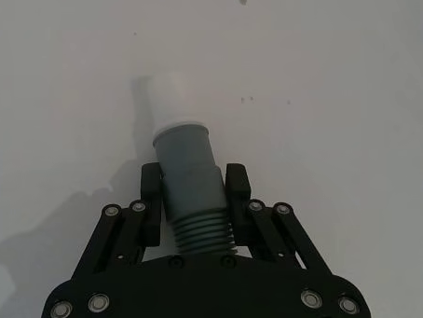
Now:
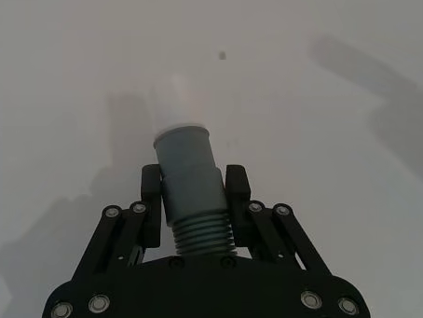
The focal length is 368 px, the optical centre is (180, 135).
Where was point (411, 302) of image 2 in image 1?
[415, 280]
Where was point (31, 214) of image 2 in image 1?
[16, 149]
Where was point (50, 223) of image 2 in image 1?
[37, 162]
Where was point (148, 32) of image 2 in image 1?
out of view
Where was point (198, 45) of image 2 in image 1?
out of view
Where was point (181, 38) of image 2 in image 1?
out of view
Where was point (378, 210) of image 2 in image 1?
[392, 182]
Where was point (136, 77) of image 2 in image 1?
[145, 11]
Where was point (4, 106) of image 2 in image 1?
out of view
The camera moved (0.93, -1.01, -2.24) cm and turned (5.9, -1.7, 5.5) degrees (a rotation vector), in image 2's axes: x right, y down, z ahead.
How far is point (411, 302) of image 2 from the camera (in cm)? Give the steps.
In image 1: (415, 280)
Lens distortion: small
With the camera's turn undone = (415, 280) rotated by (-5.9, 1.7, -5.5) degrees = (457, 303)
Parallax in x = 457 - 411 = 46 px
Pixels from centre = 457 - 180 = 277 px
Depth = (focal length * move right - pixels from centre * move ahead) / parallax = (368 * 0.93 - 277 * (-2.24)) / 46 = (342.24 - (-620.48)) / 46 = 962.72 / 46 = 20.9 cm
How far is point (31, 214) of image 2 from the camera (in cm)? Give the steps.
In image 1: (16, 149)
Lens distortion: small
With the camera's turn undone = (16, 149) rotated by (-5.9, 1.7, -5.5) degrees = (31, 202)
Parallax in y = 202 - 214 = -12 px
Pixels from centre = 202 - 135 = 67 px
Depth = (focal length * move down - pixels from centre * move ahead) / parallax = (368 * (-1.01) - 67 * (-2.24)) / (-12) = (-371.68 - (-150.08)) / (-12) = -221.6 / (-12) = 18.5 cm
